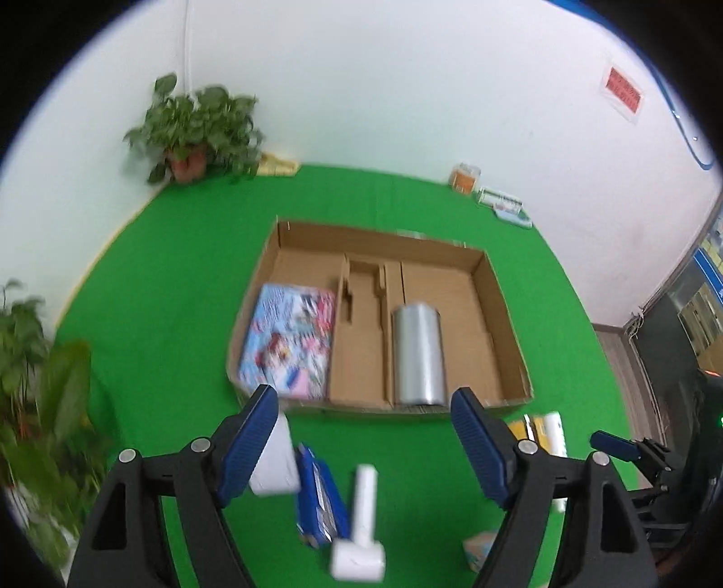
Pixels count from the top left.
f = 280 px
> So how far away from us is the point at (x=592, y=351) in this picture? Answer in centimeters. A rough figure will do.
Its depth is about 54 cm.
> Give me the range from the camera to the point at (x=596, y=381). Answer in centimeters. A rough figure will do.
48 cm from the camera.
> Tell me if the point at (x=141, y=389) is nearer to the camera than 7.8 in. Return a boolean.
False
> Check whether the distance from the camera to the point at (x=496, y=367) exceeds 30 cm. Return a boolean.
True
